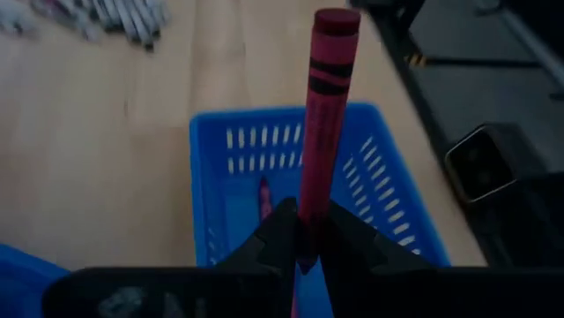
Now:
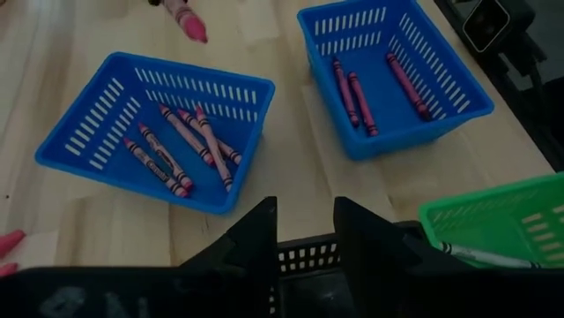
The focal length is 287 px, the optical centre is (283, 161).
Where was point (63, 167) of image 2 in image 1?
out of view
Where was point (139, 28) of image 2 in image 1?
out of view
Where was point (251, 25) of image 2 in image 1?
[151, 97]
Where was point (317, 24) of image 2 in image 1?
[230, 135]
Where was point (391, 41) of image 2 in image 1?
[347, 164]
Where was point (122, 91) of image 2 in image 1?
out of view
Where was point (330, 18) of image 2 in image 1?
[253, 130]
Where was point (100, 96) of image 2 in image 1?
out of view
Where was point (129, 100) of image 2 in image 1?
out of view
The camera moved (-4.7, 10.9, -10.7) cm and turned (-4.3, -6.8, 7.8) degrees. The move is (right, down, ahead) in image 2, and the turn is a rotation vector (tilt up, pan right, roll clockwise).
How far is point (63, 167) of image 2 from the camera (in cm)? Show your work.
Same point in image 1: out of view, so can't triangulate
Depth by eye ≈ 19.9 cm
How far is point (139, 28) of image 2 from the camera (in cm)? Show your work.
Same point in image 1: out of view, so can't triangulate
Depth by eye ≈ 34.7 cm
